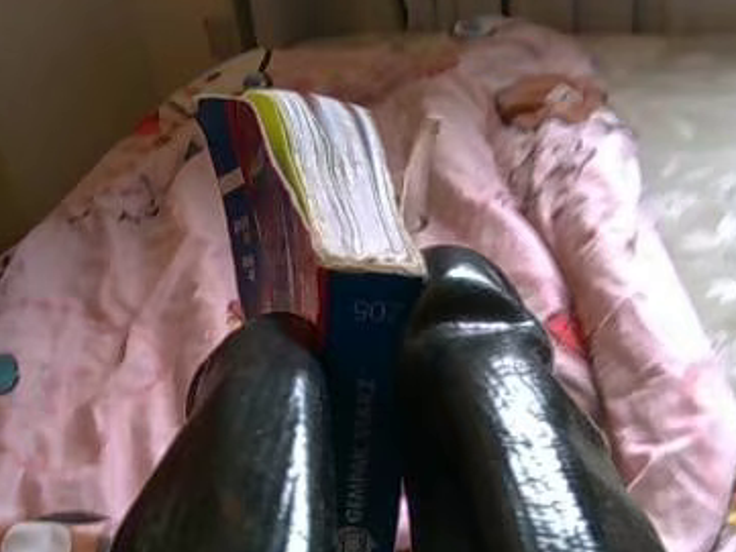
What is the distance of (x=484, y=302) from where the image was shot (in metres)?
0.09

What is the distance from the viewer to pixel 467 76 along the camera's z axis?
1047 mm

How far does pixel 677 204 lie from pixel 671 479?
0.44m

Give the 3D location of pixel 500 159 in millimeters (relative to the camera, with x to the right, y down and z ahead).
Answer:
(147, -130, 928)

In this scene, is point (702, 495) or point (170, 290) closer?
point (702, 495)

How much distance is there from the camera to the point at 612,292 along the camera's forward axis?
674 millimetres

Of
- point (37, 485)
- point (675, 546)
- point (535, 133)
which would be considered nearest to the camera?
point (675, 546)

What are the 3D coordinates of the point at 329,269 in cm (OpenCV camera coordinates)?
(-0.4, -0.1, 8.4)

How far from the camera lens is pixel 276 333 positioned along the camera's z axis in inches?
3.24

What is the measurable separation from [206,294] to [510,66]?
0.54m

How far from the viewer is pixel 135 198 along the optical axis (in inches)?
36.84

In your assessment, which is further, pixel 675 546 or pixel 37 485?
pixel 37 485

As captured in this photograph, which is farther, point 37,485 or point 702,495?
point 37,485

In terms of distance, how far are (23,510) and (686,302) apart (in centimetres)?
55.5

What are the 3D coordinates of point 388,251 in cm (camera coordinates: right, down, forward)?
(0.2, -0.3, 8.9)

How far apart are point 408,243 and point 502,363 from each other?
0.02 metres

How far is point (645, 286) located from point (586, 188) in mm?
153

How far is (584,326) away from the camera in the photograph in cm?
68.1

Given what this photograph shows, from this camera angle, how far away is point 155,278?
813 millimetres

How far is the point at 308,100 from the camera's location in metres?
0.13

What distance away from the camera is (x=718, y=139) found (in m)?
0.99

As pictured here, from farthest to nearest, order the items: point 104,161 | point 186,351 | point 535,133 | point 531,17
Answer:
point 531,17 > point 104,161 > point 535,133 > point 186,351

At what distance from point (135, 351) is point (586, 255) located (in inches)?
16.26
